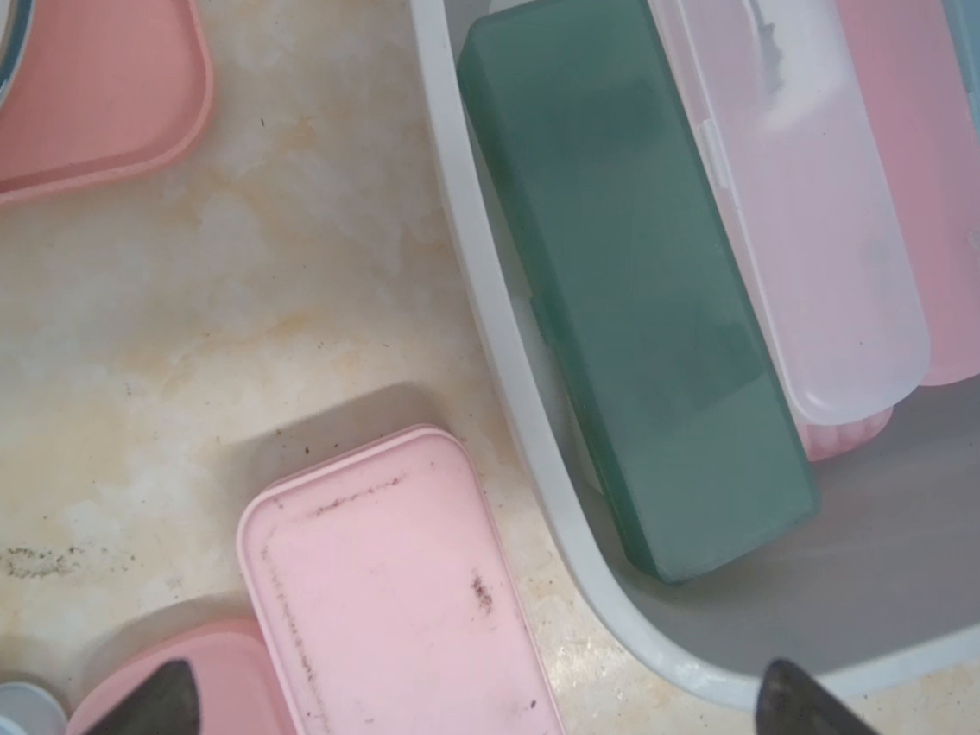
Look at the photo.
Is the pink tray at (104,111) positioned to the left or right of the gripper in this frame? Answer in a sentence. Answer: Horizontally, the pink tray at (104,111) is offset from the gripper to the left.
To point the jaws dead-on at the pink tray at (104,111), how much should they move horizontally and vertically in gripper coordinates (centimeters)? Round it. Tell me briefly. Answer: Shift 14 cm left and 6 cm up.
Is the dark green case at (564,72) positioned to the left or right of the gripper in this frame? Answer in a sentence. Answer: Horizontally, the dark green case at (564,72) is offset from the gripper to the right.
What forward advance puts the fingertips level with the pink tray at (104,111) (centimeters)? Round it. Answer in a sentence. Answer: The remaining forward travel before the fingers are even with the pink tray at (104,111) is 18 cm.
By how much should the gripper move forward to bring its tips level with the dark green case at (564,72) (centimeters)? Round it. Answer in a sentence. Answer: The approach-axis offset between the TCP and the dark green case at (564,72) is 16 cm.
